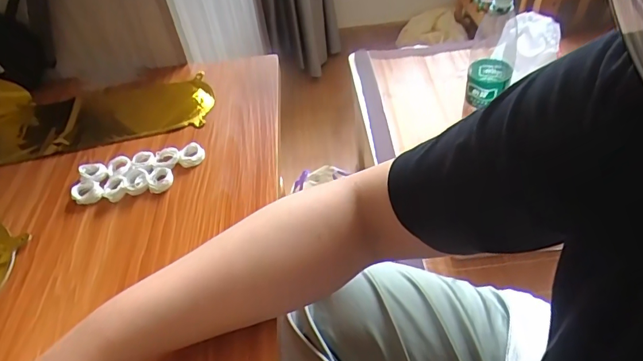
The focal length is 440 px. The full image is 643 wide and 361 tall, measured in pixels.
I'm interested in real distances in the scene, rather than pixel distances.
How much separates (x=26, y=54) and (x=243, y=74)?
30.4cm

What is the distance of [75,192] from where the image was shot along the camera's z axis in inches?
19.04

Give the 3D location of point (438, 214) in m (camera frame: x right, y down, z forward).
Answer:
(0.087, 0.025, 0.331)

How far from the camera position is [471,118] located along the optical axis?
1.078 feet

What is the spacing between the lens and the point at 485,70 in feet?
3.03

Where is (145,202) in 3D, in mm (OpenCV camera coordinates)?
(-188, 24, 474)

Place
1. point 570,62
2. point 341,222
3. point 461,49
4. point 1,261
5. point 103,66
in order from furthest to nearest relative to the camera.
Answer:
point 461,49, point 103,66, point 1,261, point 341,222, point 570,62

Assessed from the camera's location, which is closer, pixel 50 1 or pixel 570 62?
pixel 570 62

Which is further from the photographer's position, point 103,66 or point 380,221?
point 103,66

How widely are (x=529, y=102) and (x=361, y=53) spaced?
931 millimetres

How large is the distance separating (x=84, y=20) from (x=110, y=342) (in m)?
0.52

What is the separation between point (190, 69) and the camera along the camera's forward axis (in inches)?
26.94

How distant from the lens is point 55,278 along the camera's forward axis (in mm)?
415

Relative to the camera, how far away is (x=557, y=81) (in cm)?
26.8

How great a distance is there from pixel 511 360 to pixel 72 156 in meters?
0.56

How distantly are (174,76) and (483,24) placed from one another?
1.973 feet

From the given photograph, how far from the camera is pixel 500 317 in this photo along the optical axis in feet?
1.70

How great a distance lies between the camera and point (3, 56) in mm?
613

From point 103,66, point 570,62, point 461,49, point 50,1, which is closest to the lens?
point 570,62

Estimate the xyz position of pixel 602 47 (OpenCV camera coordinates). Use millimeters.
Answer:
(162, -77, 255)

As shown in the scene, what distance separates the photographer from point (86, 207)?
47.9cm

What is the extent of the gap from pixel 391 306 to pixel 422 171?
8.97 inches

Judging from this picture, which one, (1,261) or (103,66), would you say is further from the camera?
(103,66)
